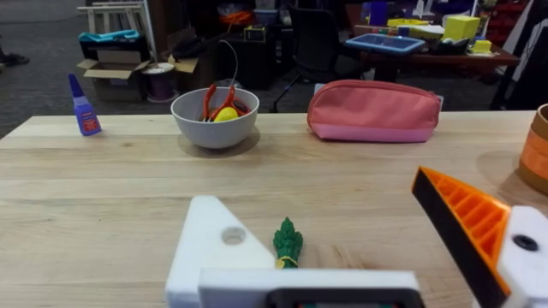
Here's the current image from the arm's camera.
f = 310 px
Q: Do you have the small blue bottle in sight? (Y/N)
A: Y
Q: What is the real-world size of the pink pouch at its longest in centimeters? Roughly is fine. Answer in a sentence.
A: That's around 23 centimetres.
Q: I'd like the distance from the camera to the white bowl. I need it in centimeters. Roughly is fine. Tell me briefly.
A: 51 centimetres, roughly.
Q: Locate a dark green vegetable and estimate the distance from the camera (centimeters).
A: 287,242, 36 centimetres
